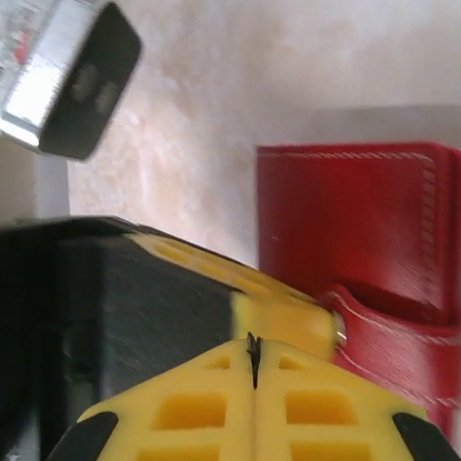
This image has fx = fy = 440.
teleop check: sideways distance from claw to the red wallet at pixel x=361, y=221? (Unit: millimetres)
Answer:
Around 29 mm right.
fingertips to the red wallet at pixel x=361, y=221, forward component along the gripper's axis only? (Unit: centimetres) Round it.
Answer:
4 cm.
